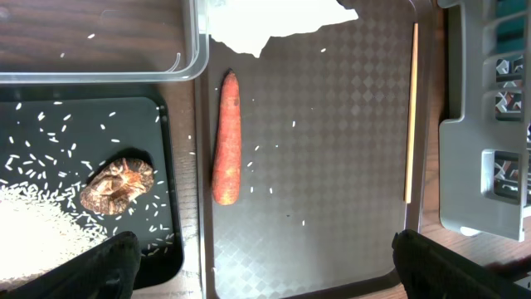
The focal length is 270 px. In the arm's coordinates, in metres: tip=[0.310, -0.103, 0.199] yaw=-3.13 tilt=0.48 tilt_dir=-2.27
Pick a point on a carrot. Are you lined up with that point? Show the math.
Carrot: pixel (227, 161)
Where the gripper would land: (207, 163)
Offset right in the image: about 0.019 m
Offset up in the image: about 0.005 m
Image right, in the arm's axes = (cos(yaw), sin(yaw)) = (cos(-3.13), sin(-3.13)) = (-1.000, -0.012)
Image up, in the arm's axes = (-sin(yaw), cos(yaw)) = (0.012, -1.000)
Move = offset right * image right + offset up * image up = 0.019 * (-1.000, -0.012) + 0.005 * (0.012, -1.000) = (-0.019, -0.005) m
Goal = tip + move = (0.310, -0.103) + (-0.019, -0.005) = (0.291, -0.108) m
Distance to move = sqrt((-0.019)^2 + (-0.005)^2) = 0.01965 m
Lined up (within 0.02 m)? 0.01965 < 0.02, so yes
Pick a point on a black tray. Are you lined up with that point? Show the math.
Black tray: pixel (297, 241)
Where the gripper would land: (207, 163)
Offset right in the image: about 0.109 m
Offset up in the image: about -0.102 m
Image right, in the arm's axes = (cos(yaw), sin(yaw)) = (cos(-3.13), sin(-3.13)) = (-1.000, -0.012)
Image up, in the arm's axes = (-sin(yaw), cos(yaw)) = (0.012, -1.000)
Move = offset right * image right + offset up * image up = 0.109 * (-1.000, -0.012) + (-0.102) * (0.012, -1.000) = (-0.110, 0.101) m
Goal = tip + move = (0.310, -0.103) + (-0.110, 0.101) = (0.200, -0.002) m
Distance to move = sqrt((-0.110)^2 + 0.101^2) = 0.149 m
Lined up (within 0.02 m)? 0.149 >= 0.02, so no
